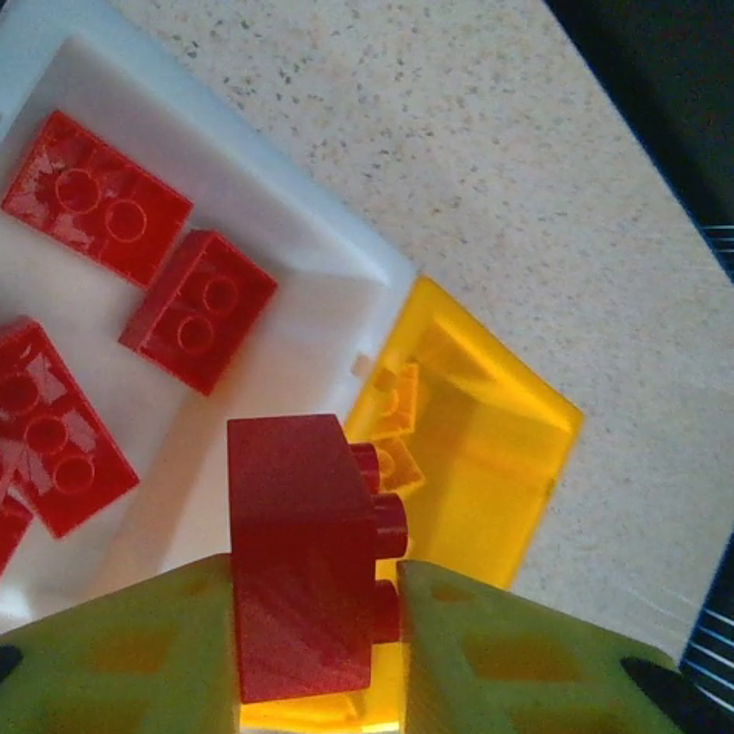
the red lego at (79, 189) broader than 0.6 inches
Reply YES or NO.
YES

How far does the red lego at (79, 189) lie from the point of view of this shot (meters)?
0.178

